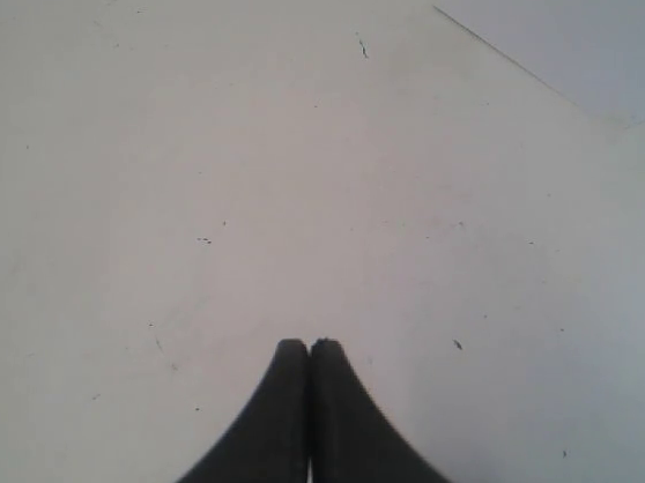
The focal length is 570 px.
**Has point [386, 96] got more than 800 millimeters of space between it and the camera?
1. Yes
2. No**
2

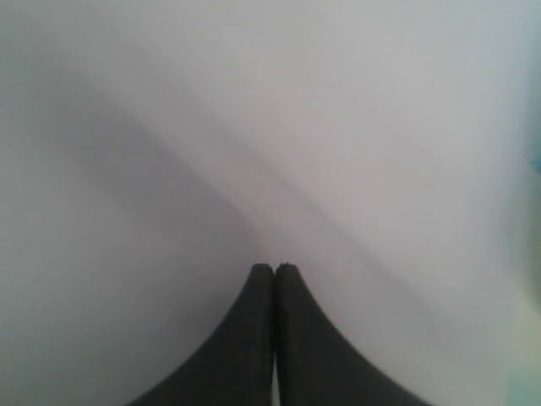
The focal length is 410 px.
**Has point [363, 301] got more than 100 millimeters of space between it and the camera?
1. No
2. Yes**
2

